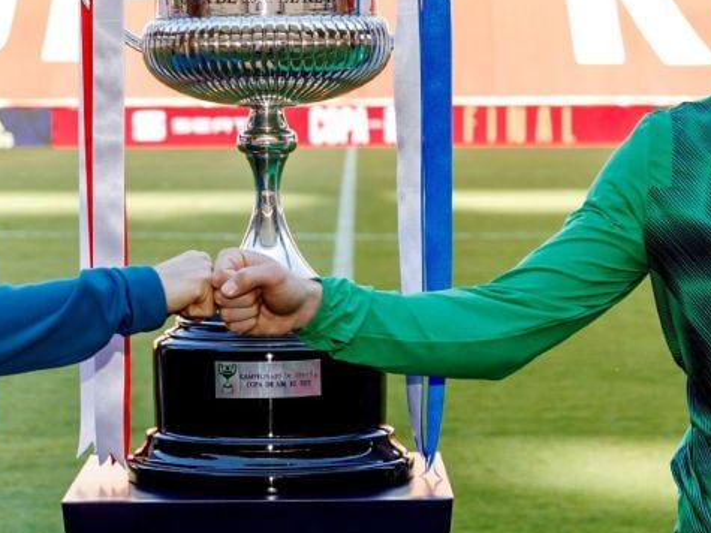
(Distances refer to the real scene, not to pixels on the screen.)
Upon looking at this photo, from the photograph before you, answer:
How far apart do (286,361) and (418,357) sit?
7.7 inches

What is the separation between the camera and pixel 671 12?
14.6 metres

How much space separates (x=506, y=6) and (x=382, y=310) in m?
13.0

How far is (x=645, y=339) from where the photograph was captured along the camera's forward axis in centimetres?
757

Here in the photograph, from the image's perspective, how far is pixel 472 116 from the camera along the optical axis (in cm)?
1305

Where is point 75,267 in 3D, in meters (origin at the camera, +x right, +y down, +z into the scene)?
(-1.22, 0.00, 8.93)

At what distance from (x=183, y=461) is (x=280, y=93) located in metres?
0.40

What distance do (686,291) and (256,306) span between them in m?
0.40

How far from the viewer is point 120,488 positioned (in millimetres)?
2097

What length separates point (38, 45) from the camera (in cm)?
1420

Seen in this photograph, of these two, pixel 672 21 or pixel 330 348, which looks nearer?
pixel 330 348

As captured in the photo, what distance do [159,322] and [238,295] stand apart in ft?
0.33

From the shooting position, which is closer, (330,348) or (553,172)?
(330,348)

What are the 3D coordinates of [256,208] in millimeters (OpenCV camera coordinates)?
(-106, -62, 2199)

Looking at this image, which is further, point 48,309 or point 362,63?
point 362,63

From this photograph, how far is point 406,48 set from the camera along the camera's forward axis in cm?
227

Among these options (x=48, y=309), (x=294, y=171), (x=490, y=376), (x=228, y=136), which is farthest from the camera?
(x=294, y=171)

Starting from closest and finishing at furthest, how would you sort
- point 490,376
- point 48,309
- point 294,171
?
point 48,309, point 490,376, point 294,171

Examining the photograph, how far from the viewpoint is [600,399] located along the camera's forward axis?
638cm

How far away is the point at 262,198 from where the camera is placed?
219 cm

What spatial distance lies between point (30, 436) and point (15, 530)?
114cm

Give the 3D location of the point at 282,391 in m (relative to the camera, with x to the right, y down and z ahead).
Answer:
(-0.07, 0.13, 2.10)

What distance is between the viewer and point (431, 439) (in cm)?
226
